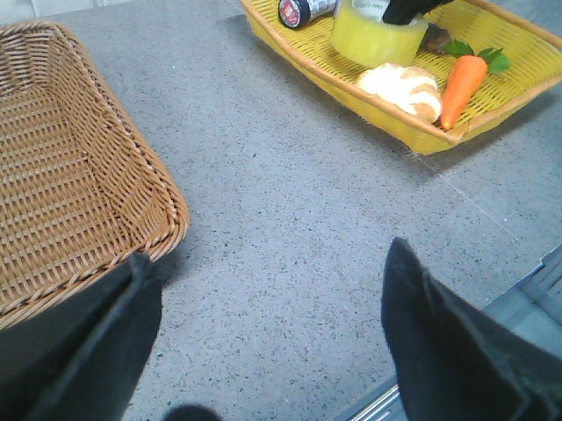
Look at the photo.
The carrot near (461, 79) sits 49cm from the camera.
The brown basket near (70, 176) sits 39cm from the camera.
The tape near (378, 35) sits 49cm from the camera.
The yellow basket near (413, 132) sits 40cm from the camera.
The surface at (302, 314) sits 33cm from the camera.
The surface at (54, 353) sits 7cm from the camera.
